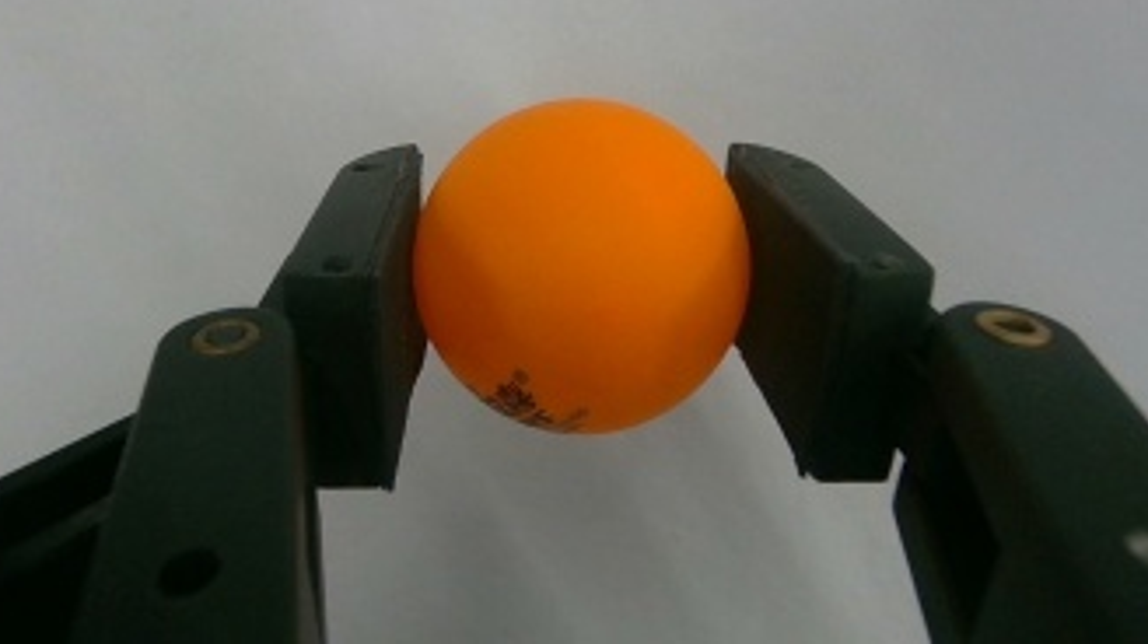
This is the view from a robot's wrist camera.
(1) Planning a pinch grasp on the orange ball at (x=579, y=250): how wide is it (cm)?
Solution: about 4.0 cm
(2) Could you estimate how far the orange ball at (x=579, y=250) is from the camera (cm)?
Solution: about 8.6 cm
